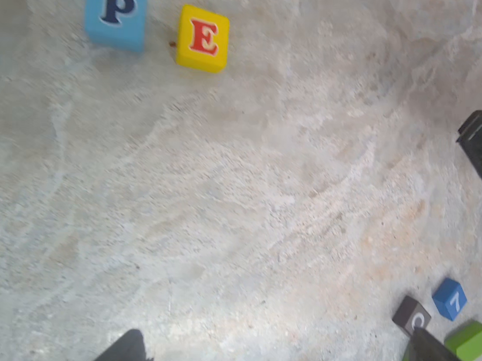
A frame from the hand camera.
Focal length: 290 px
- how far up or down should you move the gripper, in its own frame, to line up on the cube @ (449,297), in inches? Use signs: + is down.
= 6.3
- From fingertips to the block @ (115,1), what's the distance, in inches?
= 6.8
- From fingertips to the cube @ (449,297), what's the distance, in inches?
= 11.2
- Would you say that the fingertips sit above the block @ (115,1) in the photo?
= no
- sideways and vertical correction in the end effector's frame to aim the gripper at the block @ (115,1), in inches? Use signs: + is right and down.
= (-3.4, -3.7)
